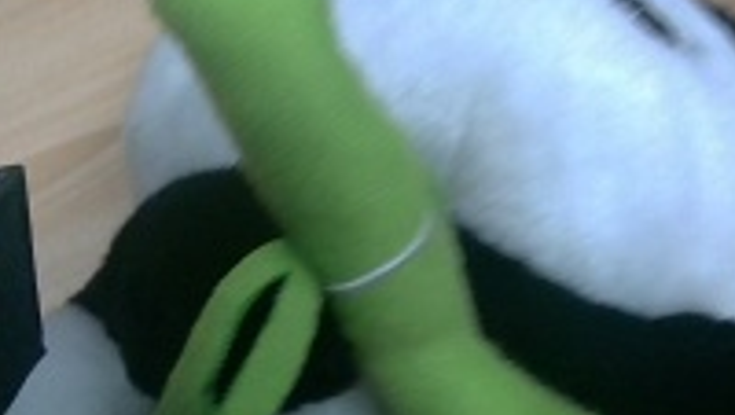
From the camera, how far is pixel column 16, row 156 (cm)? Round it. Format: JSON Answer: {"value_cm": 23}
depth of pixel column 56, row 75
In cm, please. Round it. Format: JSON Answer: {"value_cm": 25}
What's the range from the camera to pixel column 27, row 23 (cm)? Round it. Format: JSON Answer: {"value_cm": 26}
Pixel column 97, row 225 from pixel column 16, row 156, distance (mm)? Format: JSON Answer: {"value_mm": 37}
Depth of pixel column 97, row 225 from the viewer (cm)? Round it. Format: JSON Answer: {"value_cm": 23}
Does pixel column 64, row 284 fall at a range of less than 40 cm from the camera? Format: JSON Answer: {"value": true}
